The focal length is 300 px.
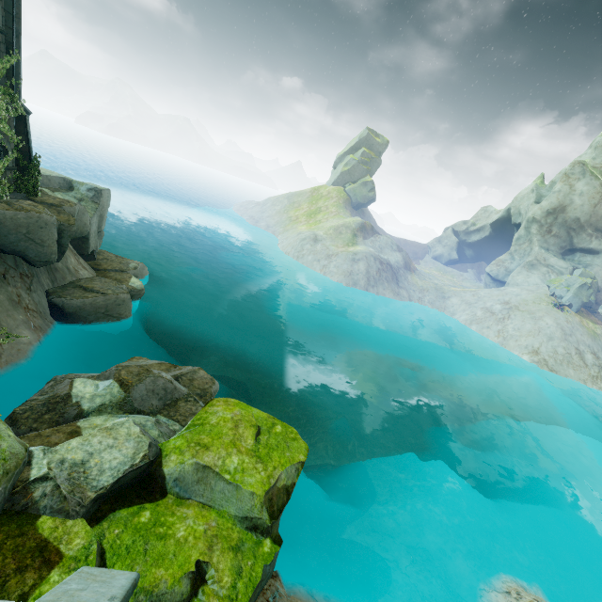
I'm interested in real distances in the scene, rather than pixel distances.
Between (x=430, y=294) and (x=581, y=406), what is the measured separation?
68.7ft

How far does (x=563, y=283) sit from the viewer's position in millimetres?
41844

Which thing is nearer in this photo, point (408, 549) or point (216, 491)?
point (216, 491)

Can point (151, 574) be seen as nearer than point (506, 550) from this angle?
Yes

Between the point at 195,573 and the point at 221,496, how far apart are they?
152 cm

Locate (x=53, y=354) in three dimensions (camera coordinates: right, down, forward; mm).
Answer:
(-11303, 2424, 13727)

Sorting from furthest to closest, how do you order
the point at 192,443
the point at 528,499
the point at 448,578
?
the point at 528,499 → the point at 448,578 → the point at 192,443

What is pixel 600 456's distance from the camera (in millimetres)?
21891

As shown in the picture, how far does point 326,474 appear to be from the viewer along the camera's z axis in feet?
54.6

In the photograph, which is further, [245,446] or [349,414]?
[349,414]

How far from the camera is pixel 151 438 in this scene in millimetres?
7918

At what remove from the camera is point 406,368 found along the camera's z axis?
31.8 m

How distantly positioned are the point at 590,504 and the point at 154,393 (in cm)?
2342

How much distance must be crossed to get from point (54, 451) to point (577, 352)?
159ft

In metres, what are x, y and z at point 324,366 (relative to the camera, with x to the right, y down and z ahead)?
(2.52, 6.87, 31.64)

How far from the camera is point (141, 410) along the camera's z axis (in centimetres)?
984

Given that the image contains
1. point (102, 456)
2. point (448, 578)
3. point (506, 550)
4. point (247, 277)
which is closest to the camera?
point (102, 456)

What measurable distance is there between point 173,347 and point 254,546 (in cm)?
2369

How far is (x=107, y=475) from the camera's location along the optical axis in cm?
654

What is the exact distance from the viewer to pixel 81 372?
1433 centimetres

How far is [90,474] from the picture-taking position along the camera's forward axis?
6426 mm

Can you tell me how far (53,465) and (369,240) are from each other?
47.7 meters

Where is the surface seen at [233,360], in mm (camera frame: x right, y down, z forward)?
(-6281, 5578, 28109)
